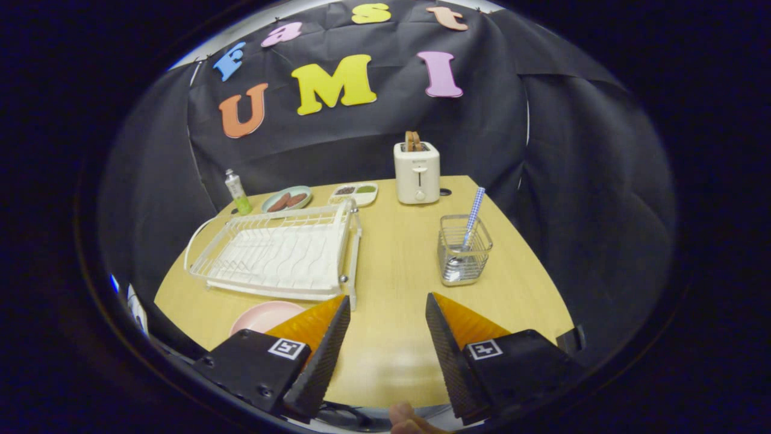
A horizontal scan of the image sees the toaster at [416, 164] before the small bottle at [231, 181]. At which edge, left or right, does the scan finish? left
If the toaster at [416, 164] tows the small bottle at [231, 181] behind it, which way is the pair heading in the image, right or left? right
